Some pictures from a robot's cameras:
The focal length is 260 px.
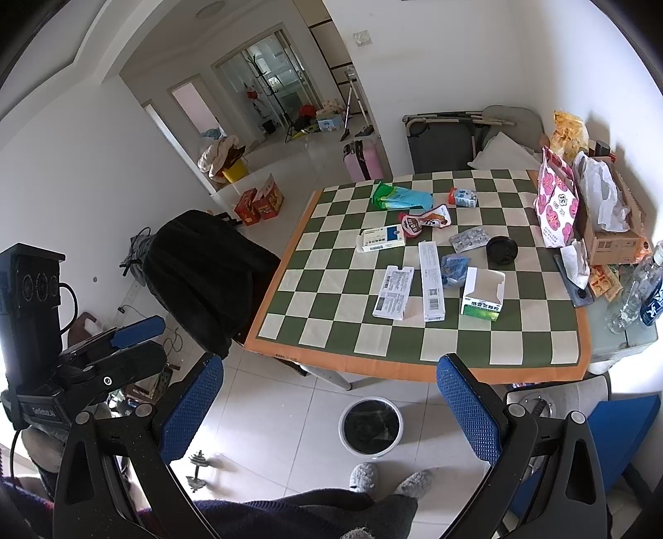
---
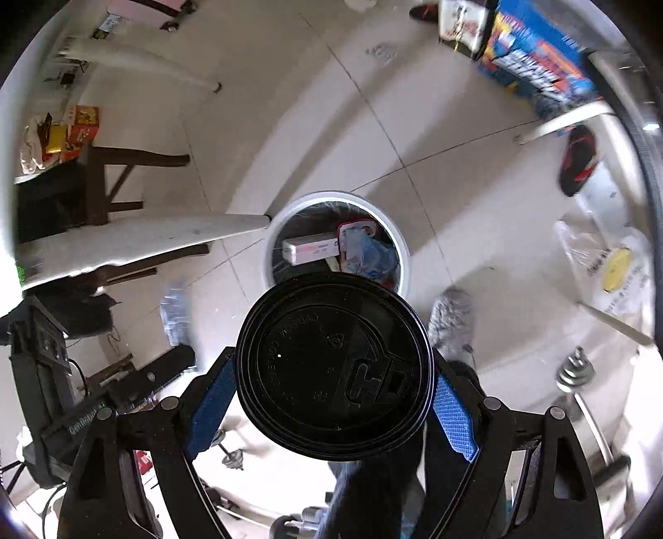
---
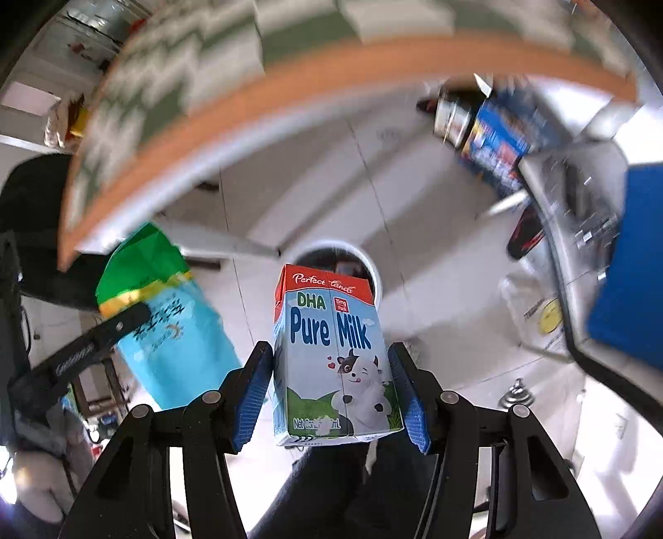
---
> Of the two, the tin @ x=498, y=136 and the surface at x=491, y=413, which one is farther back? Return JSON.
{"result": "tin @ x=498, y=136"}
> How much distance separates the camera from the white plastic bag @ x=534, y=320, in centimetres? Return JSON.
{"result_cm": 59.6}
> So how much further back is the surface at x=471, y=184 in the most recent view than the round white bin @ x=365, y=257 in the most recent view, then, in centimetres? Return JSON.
{"result_cm": 17.0}
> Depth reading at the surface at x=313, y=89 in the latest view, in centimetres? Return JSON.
{"result_cm": 13.0}
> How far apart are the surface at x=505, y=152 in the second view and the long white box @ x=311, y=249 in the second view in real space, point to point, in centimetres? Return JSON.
{"result_cm": 52.7}
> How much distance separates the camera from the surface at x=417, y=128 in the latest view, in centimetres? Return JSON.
{"result_cm": 78.1}
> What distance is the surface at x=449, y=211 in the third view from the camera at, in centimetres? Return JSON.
{"result_cm": 76.2}
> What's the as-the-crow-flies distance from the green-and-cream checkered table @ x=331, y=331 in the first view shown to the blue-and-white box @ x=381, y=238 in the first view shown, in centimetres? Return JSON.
{"result_cm": 30.1}
